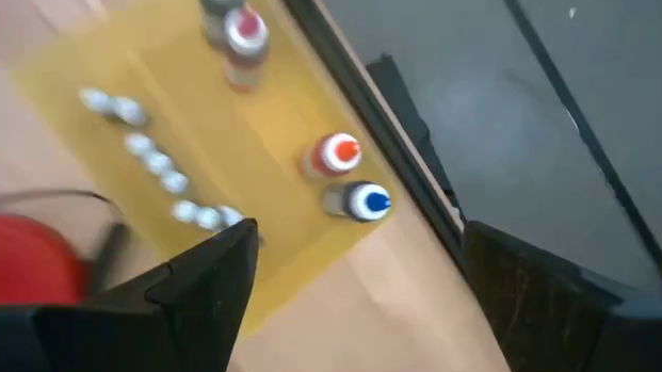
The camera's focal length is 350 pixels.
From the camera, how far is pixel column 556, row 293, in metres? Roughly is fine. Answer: 0.07 m
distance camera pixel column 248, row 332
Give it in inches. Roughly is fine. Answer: 10 in
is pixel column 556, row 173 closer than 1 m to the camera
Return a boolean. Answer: false
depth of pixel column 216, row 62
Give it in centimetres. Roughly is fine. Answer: 33 cm
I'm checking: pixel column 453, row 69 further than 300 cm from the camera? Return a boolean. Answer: false
